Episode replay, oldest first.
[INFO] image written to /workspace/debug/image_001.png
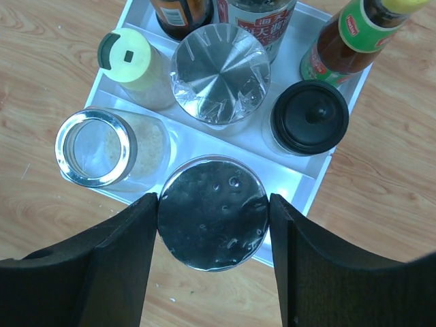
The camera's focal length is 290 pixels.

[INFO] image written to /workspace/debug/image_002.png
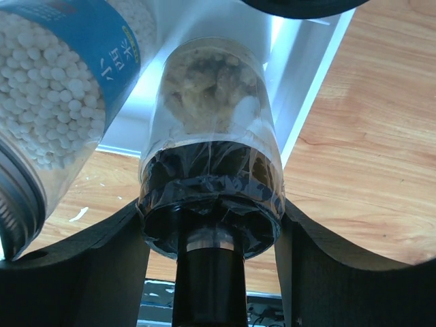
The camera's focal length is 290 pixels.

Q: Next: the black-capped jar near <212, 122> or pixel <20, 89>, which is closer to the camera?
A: Pixel <20, 89>, by the look of it.
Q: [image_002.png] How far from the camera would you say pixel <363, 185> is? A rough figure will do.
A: I'd estimate 262 mm.
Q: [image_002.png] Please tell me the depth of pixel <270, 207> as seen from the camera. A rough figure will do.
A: About 102 mm.
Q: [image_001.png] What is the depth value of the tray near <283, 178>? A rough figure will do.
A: That's 349 mm.
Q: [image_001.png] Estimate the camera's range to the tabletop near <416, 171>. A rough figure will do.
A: Approximately 341 mm.
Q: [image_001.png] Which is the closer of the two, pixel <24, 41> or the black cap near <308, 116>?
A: That would be the black cap near <308, 116>.
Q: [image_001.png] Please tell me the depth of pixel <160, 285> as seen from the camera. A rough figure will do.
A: About 365 mm.
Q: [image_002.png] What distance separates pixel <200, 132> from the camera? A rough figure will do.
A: Roughly 109 mm.
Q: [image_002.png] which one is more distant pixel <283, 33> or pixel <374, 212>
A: My answer is pixel <374, 212>.
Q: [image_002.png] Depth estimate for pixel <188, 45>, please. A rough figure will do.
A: Looks like 159 mm.
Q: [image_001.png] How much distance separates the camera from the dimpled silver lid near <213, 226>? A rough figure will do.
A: Around 140 mm.
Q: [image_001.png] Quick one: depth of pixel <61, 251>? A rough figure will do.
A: Looks like 78 mm.
